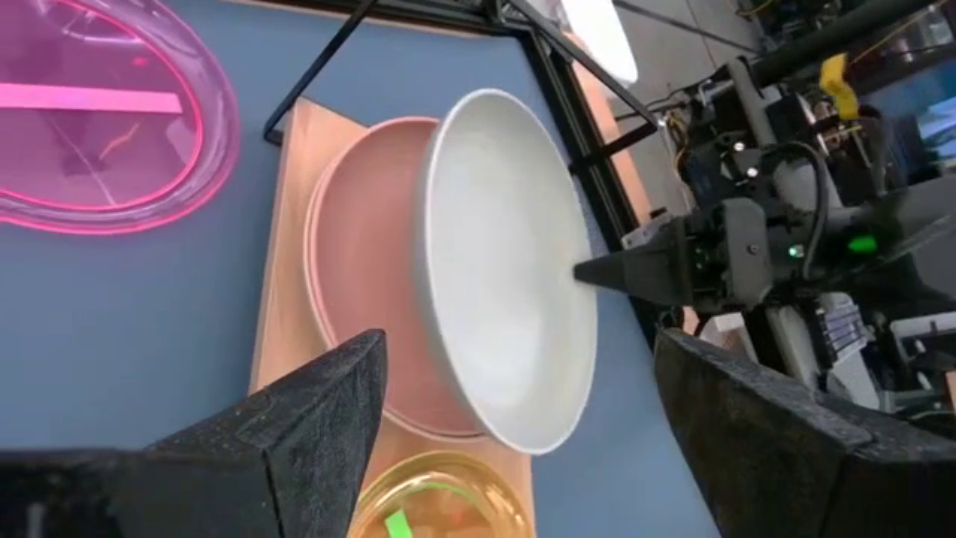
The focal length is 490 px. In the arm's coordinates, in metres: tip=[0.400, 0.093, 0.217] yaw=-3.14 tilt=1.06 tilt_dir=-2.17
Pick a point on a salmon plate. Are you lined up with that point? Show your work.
Salmon plate: pixel (359, 284)
Spot straight below the gripper: (207, 443)
Error right in the image ≈ 0.046 m
Error up in the image ≈ 0.087 m
Image right, in the arm's axes = (cos(yaw), sin(yaw)) = (cos(-3.14), sin(-3.14)) = (-1.000, -0.002)
Image up, in the arm's axes = (-sin(yaw), cos(yaw)) = (0.002, -1.000)
Move = error right · image right + error up · image up = 0.046 · (-1.000, -0.002) + 0.087 · (0.002, -1.000) = (-0.046, -0.087) m
New position = tip + move = (0.400, 0.093) + (-0.046, -0.087) = (0.354, 0.006) m
Distance to move = √((-0.046)² + (-0.087)²) = 0.098 m
Lined up (within 0.02 m)? 0.098 ≥ 0.02, so no
